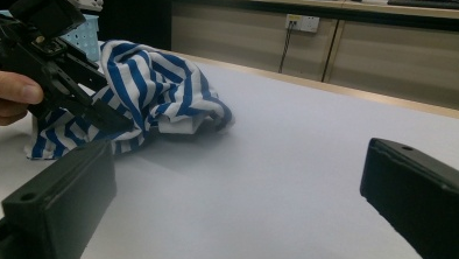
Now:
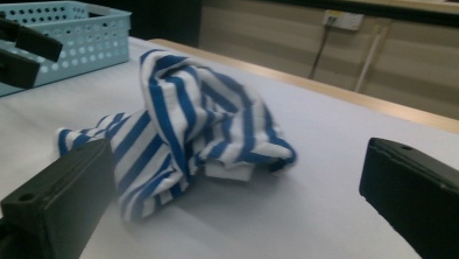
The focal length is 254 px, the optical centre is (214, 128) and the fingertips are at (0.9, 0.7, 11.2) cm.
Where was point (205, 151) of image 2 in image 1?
[154, 109]
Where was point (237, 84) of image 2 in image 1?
[181, 60]
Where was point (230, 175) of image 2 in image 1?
[177, 130]
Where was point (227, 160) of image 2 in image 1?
[170, 114]
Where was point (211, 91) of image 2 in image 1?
[161, 69]
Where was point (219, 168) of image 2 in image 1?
[168, 124]
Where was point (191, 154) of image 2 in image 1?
[147, 115]
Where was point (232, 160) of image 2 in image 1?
[174, 114]
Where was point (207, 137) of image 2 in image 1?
[160, 102]
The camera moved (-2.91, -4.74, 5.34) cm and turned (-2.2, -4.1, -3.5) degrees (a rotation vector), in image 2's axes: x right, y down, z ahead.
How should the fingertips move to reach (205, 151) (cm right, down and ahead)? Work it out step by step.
Same point in image 1: (154, 109)
Lens distortion: small
With the camera's turn undone = (154, 109) rotated by (2.2, 4.1, 3.5) degrees = (174, 96)
Parallax in y = 96 - 151 = -55 px
Pixels from centre = 96 - 128 = -32 px
Depth = (focal length * move down - pixels from centre * move ahead) / parallax = (254 * (-4.74) - (-32) * 5.34) / (-55) = (-1203.96 - (-170.88)) / (-55) = -1033.08 / (-55) = 18.8 cm
Right of the camera = (x - centre x) * depth / focal length = (205 - 214) * 18.8 / 254 = -0.7 cm
Down from the camera = (y - centre y) * depth / focal length = (151 - 128) * 18.8 / 254 = 1.7 cm
Offset = (right, down, depth) - fingertips = (-0.7, 1.7, 18.8) - (0.9, 0.7, 11.2) = (-1.6, 1.0, 7.6) cm
Between the fingers? no
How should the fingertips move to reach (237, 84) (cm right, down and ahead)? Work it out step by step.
Same point in image 1: (181, 60)
Lens distortion: small
With the camera's turn undone = (181, 60) rotated by (2.2, 4.1, 3.5) degrees = (204, 49)
Parallax in y = 49 - 84 = -35 px
Pixels from centre = 49 - 128 = -79 px
Depth = (focal length * move down - pixels from centre * move ahead) / parallax = (254 * (-4.74) - (-79) * 5.34) / (-35) = (-1203.96 - (-421.86)) / (-35) = -782.1 / (-35) = 22.3 cm
Right of the camera = (x - centre x) * depth / focal length = (237 - 214) * 22.3 / 254 = 2.0 cm
Down from the camera = (y - centre y) * depth / focal length = (84 - 128) * 22.3 / 254 = -3.9 cm
Offset = (right, down, depth) - fingertips = (2.0, -3.9, 22.3) - (0.9, 0.7, 11.2) = (1.1, -4.6, 11.1) cm
Between the fingers? no
